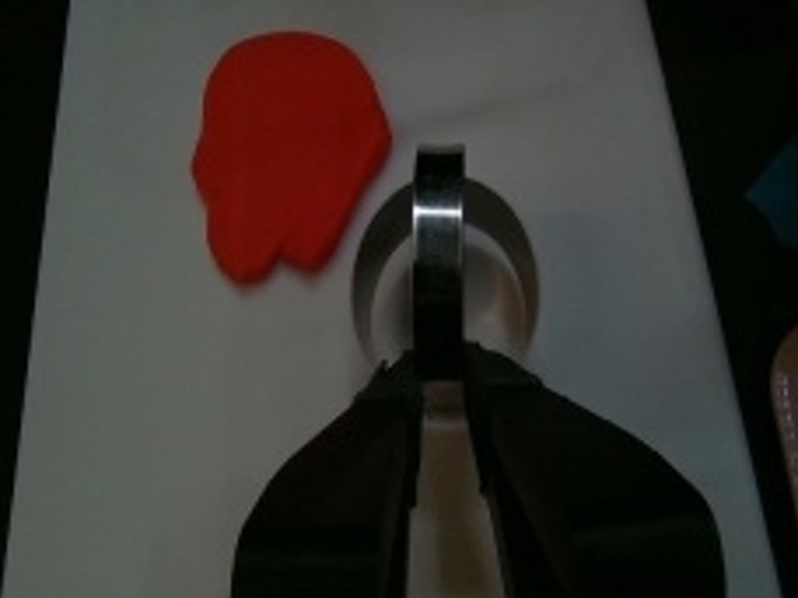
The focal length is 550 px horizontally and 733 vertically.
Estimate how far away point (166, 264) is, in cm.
23.6
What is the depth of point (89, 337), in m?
0.23
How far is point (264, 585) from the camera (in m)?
0.07
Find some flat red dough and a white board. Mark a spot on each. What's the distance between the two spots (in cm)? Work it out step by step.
Flat red dough: at (288, 159), depth ≈ 22.0 cm
White board: at (141, 389), depth ≈ 22.2 cm
Difference across the image ≈ 9.2 cm
Depth difference = 22.2 - 22.0 = 0.2 cm
Distance = √(difference across the image² + depth difference²) = √(9.2² + 0.2²) = 9.2 cm
